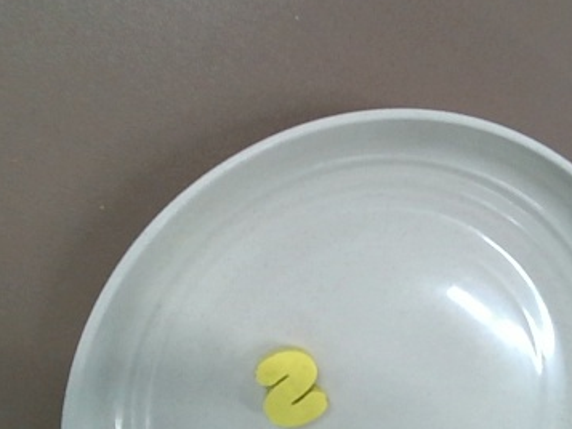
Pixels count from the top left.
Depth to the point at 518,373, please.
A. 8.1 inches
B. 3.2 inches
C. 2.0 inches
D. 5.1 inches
A. 8.1 inches

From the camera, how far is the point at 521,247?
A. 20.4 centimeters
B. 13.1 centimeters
A. 20.4 centimeters

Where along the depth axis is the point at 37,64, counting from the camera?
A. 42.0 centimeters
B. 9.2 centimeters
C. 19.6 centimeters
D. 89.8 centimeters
C. 19.6 centimeters

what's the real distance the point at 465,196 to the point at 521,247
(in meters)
0.028 meters

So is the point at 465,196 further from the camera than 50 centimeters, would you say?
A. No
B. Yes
A. No

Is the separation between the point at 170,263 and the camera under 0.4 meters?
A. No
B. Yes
B. Yes

